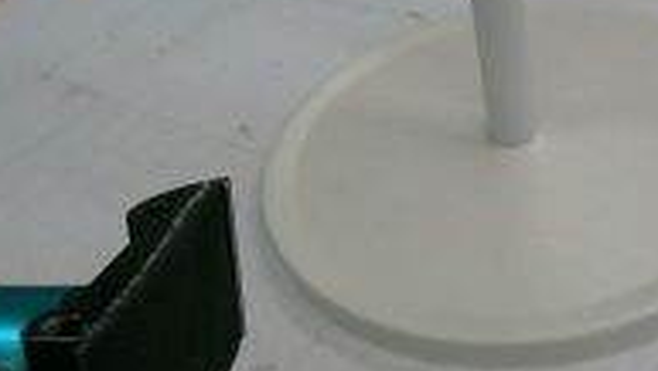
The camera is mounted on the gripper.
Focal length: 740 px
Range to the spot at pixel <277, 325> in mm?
roughly 266 mm
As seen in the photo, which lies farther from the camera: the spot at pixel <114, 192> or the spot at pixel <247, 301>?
the spot at pixel <114, 192>
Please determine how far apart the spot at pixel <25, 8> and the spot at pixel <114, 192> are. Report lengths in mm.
roughly 268 mm
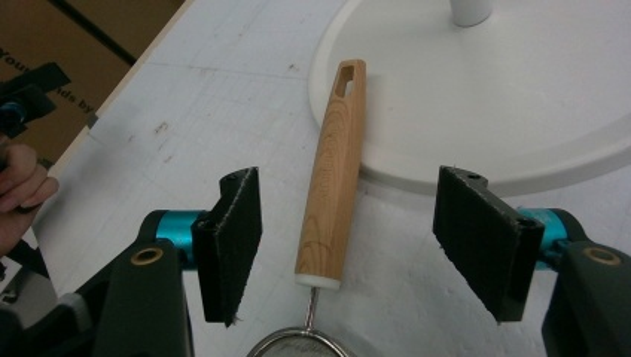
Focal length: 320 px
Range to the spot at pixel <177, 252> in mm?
roughly 67 mm
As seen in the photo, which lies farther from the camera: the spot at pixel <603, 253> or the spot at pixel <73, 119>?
the spot at pixel <73, 119>
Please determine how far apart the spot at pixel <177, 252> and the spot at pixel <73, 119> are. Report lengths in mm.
roughly 2060 mm
